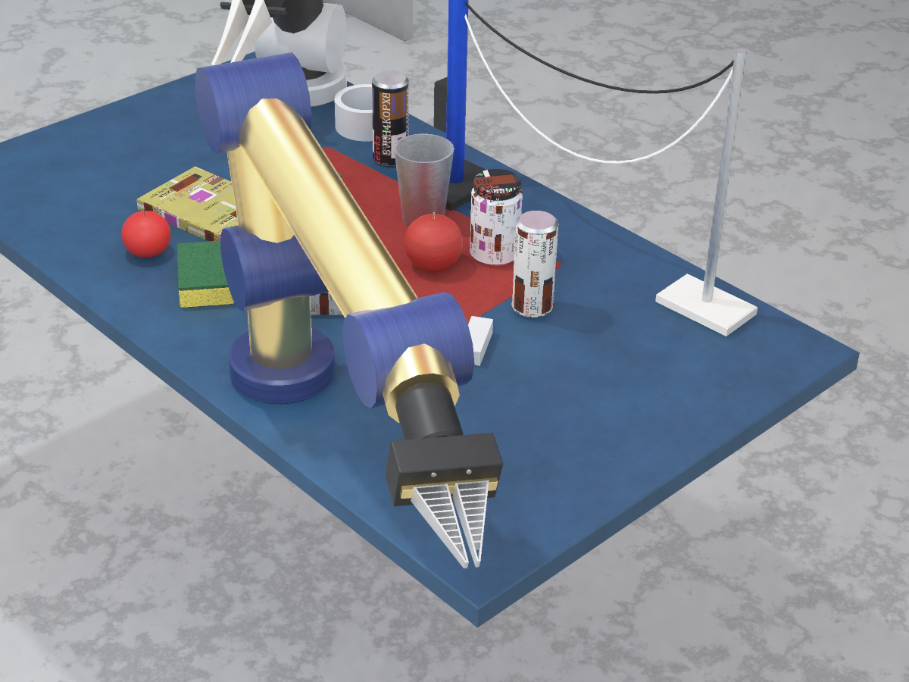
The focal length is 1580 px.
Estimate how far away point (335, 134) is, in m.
2.408
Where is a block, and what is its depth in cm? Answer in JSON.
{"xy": [480, 336], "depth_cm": 195.2}
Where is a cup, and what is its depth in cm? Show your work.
Position in the image: (423, 174)
Edges: (422, 134), (431, 213)
Size in pixels = sqrt((431 - 422)^2 + (213 - 134)^2) = 80 px
Physical size: about 11.2 cm
Depth = focal length * physical size / size in pixels = 1580 * 11.2 / 80 = 221.2 cm
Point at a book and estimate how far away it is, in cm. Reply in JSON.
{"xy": [194, 203], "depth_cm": 220.1}
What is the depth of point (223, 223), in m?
2.161
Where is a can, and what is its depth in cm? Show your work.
Position in the image: (534, 264)
Edges: (532, 318), (537, 211)
Size in pixels = sqrt((537 - 532)^2 + (318 - 211)^2) = 107 px
Physical size: about 14.0 cm
Depth = focal length * physical size / size in pixels = 1580 * 14.0 / 107 = 206.7 cm
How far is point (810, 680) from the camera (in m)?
2.488
